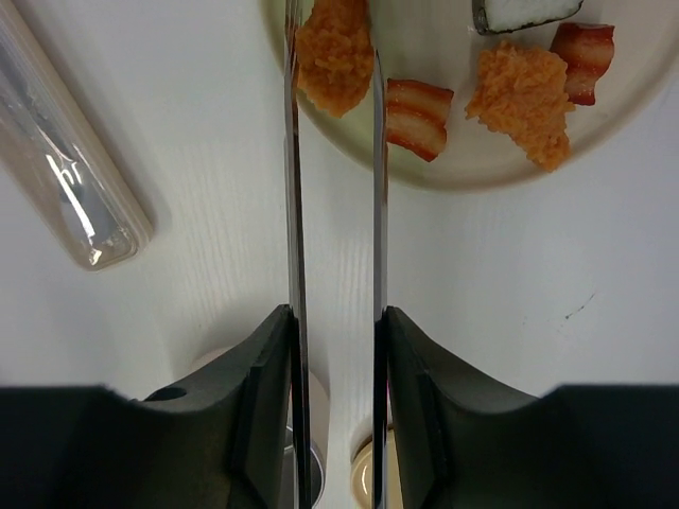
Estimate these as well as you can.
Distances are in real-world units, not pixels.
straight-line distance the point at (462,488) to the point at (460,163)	19.5 cm
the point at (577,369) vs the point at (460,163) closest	The point at (460,163)
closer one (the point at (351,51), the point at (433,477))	The point at (433,477)
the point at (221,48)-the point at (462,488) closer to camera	The point at (462,488)
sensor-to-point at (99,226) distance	23.9 cm
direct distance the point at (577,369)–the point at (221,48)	30.8 cm
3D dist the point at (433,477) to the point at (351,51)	15.9 cm
